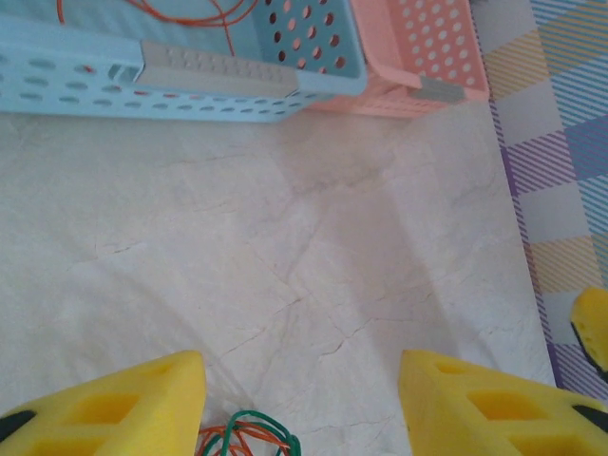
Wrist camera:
If the frame stays fixed, which way must the picture move to put the pink basket at [425, 66] in the centre, left or right?

Left

Is the blue basket at [117, 62] farther from the left or right edge of the photo?

Right

